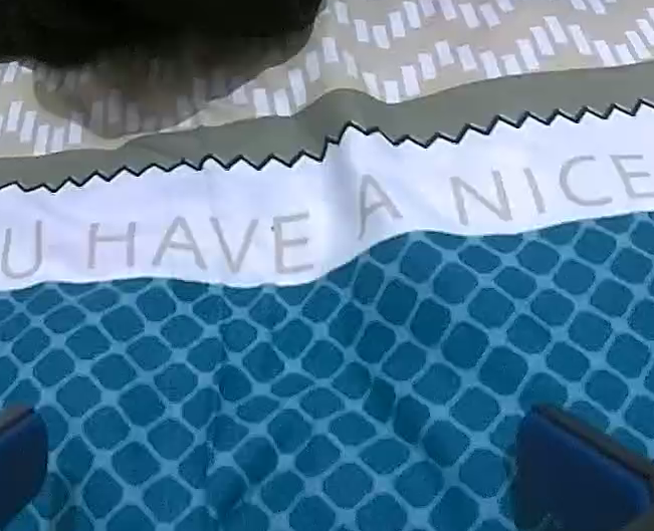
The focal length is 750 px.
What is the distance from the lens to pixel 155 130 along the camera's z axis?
242 mm

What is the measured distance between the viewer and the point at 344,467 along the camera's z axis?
163 mm

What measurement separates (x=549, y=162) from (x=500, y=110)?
2.5 centimetres

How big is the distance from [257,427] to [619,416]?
84 mm

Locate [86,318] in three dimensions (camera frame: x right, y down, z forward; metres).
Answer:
(-0.064, 0.015, 0.195)

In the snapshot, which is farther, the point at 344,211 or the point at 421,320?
the point at 344,211

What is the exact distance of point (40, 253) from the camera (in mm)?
215

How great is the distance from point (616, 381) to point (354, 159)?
99mm

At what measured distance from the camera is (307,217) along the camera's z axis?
21.4 cm

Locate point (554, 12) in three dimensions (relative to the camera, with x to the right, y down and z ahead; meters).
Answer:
(0.082, -0.090, 0.251)

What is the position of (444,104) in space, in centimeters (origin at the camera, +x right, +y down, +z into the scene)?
(3.7, -5.0, 23.1)

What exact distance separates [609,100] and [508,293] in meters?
0.084

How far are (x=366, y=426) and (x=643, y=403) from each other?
65mm

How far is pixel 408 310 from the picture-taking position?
18.6cm

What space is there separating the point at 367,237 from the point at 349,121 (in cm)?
4.5

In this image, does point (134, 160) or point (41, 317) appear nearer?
point (41, 317)

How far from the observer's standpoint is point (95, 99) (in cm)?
25.5

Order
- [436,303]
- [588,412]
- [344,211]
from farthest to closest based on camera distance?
[344,211] > [436,303] > [588,412]

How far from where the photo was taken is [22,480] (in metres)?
0.125

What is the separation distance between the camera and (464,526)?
15.0cm

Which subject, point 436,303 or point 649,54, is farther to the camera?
point 649,54

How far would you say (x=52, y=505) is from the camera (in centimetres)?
16.3

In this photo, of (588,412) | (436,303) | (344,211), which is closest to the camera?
(588,412)
